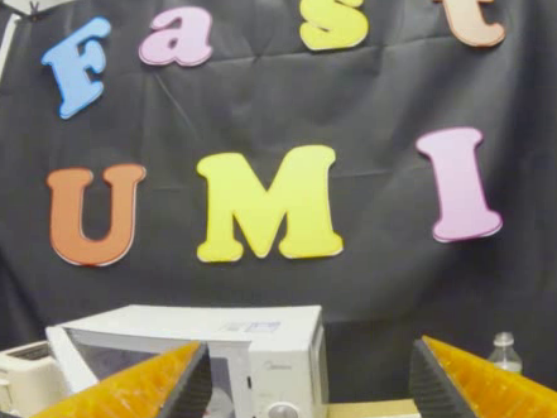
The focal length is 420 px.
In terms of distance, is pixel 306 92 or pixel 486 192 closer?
pixel 486 192

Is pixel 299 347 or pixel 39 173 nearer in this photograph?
pixel 299 347

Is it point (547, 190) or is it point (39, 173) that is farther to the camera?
point (39, 173)

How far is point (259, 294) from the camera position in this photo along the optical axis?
35.60 inches

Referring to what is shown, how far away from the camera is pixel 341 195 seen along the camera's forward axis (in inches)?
36.12

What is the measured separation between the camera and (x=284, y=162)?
95.4cm

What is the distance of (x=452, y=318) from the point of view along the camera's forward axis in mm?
823

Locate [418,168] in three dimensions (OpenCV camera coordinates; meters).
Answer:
(0.320, -0.102, 0.880)

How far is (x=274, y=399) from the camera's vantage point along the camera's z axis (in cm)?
46.7

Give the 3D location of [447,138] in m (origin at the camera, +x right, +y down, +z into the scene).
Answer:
(0.395, -0.184, 0.872)

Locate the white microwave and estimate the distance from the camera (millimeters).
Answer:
(241, 382), 497 millimeters

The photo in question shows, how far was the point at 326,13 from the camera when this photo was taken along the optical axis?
3.199ft

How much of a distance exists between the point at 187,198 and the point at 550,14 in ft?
3.878

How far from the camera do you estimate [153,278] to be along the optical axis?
37.12 inches

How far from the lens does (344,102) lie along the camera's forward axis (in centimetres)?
95.4

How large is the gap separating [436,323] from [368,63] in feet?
2.408

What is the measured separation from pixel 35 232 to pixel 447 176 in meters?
1.082

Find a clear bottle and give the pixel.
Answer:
(504, 350)

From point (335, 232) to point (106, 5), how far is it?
1.086 meters
